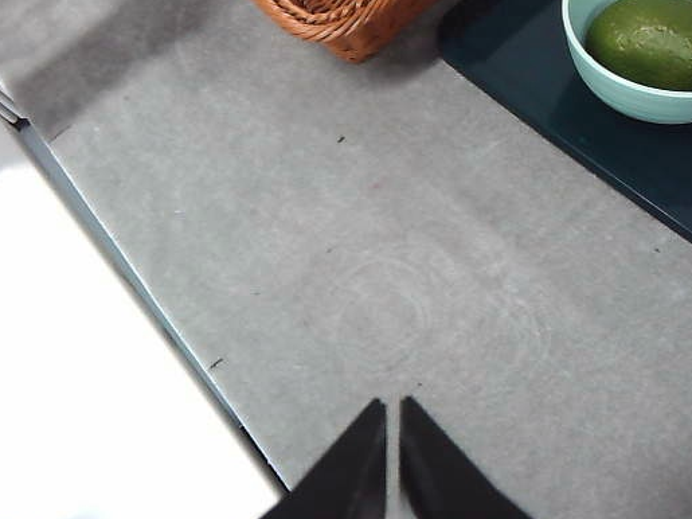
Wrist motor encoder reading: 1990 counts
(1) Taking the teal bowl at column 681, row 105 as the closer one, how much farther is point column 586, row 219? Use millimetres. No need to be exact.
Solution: That's about 44 mm.
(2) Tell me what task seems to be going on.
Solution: The gripper seems to be working at a tabletop with food and containers, though it's not clear exactly what it is about to do.
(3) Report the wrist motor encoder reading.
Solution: 1990 counts
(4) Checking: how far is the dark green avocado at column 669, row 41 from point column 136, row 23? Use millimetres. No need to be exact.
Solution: I get 378 mm.
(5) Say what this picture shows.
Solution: It shows a grey work surface seen from above, with a woven basket, a dark tray and a light teal bowl holding a green avocado-like item near the top.
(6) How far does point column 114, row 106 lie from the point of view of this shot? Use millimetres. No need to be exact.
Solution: Looks like 454 mm.
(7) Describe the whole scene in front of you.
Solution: A grey, slightly scuffed tabletop fills most of the view, with a bright white area beyond its edge on the left. At the top is part of a brown woven basket, and at the upper right a pale teal bowl holding a dark green, avocado-like item sits on a dark tray. Dark gripper fingers show at the bottom.
